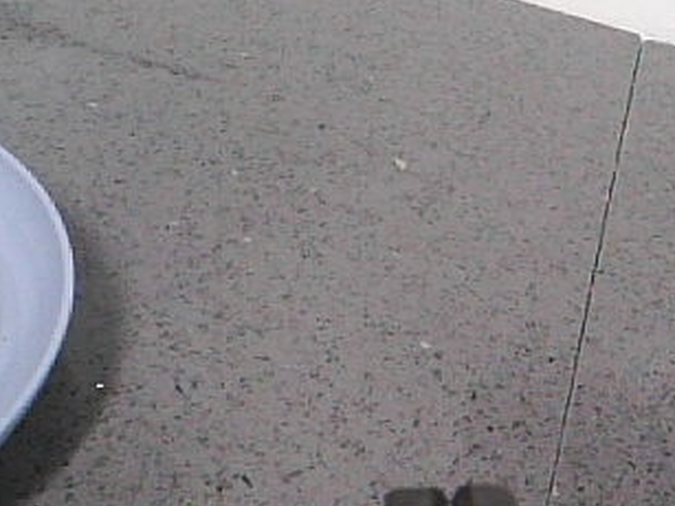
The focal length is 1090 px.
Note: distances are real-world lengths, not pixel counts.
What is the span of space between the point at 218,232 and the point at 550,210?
0.463ft

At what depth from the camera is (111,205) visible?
0.414 m

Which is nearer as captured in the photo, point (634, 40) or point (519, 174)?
point (519, 174)

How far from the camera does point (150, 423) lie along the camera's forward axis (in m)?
0.333

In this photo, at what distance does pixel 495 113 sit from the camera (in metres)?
0.507

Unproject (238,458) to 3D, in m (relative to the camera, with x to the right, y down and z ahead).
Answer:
(-0.029, 0.063, 0.327)

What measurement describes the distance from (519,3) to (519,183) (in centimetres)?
17.7

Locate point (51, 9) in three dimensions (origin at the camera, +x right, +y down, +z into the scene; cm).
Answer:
(-12.9, -11.0, 51.9)

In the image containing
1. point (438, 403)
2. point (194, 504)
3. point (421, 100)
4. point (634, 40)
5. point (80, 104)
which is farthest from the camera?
point (634, 40)

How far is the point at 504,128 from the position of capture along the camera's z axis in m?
0.499

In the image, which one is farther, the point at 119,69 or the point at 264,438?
the point at 119,69

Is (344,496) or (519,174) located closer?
(344,496)

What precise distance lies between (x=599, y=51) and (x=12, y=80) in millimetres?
292

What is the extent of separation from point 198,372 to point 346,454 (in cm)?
5.6

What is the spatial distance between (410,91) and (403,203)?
3.54 inches

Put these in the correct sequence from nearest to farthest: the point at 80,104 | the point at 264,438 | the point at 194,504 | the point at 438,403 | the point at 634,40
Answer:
1. the point at 194,504
2. the point at 264,438
3. the point at 438,403
4. the point at 80,104
5. the point at 634,40

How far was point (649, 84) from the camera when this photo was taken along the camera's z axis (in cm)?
55.3

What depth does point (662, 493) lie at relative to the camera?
338mm

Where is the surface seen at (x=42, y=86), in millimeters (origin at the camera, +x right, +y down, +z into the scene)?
(-121, -67, 470)

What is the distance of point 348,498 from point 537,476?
0.062 m

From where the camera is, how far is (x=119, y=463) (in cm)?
32.0

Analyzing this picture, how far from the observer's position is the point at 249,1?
556 millimetres

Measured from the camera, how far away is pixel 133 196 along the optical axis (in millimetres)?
419
